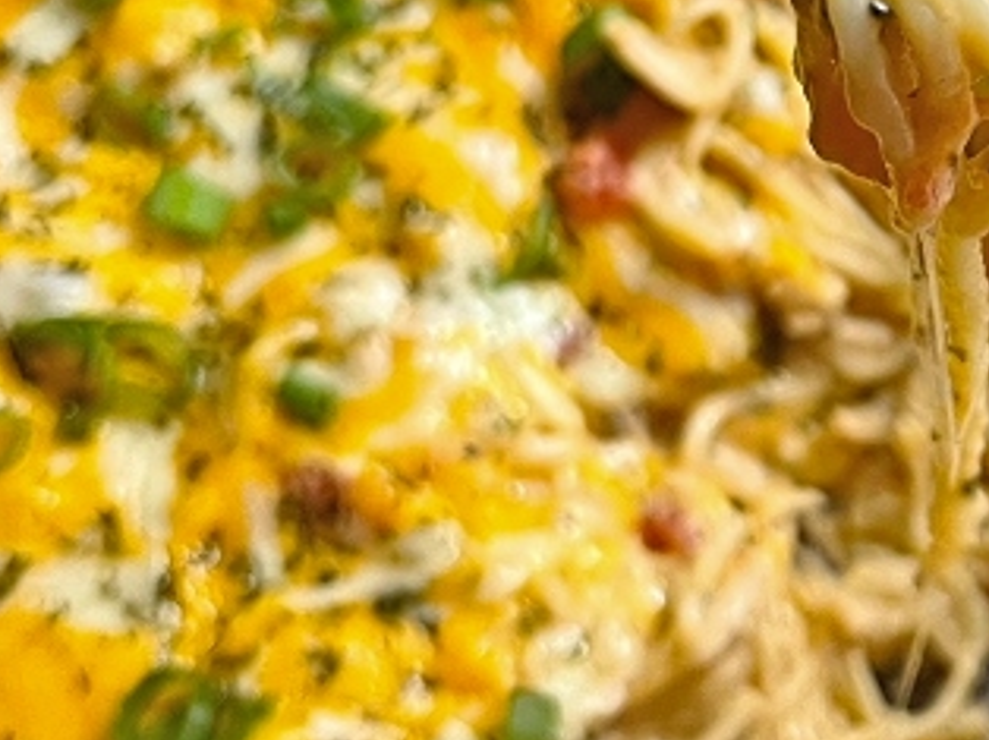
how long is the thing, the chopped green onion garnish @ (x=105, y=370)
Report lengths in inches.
~0.7 inches
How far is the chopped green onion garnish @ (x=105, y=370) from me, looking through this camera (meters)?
~0.326 meters
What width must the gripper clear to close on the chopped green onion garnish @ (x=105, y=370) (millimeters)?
~12 millimeters
